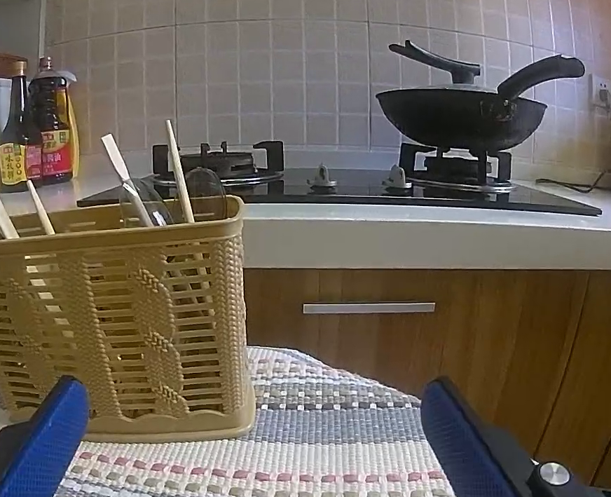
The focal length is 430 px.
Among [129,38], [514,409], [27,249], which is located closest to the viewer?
[27,249]

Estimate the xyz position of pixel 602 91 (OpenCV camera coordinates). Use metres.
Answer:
(0.842, -0.443, 0.939)

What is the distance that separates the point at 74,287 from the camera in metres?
0.211

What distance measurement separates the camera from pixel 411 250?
0.419 meters

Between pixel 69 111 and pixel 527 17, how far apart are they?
1.148 metres

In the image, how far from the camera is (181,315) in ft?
0.747

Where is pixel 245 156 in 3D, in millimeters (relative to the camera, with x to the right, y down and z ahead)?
(-96, -150, 688)

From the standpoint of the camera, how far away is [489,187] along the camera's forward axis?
633 mm

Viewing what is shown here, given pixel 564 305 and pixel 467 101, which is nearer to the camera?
pixel 564 305

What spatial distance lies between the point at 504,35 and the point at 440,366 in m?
0.866

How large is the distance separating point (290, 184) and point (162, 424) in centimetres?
43.4

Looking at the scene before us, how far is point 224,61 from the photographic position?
90.2 centimetres

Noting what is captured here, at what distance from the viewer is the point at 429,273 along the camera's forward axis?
0.438 m

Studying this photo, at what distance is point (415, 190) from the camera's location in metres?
0.576

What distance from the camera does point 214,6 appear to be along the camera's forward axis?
865 millimetres

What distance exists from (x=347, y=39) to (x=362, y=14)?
0.245 feet

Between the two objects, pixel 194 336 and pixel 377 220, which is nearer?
pixel 194 336

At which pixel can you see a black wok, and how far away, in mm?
(464, 109), 586 mm
